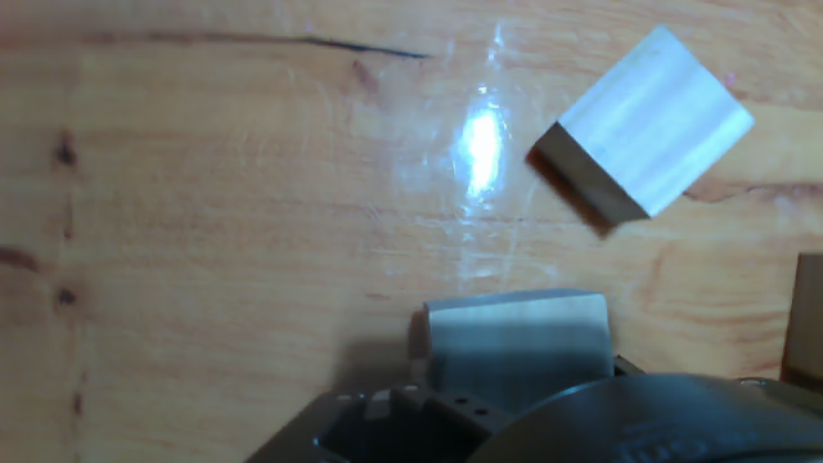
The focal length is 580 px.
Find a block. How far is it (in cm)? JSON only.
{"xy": [659, 120], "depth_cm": 24.6}
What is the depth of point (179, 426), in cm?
30.6
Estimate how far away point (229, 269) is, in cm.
30.6
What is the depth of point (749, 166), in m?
0.303
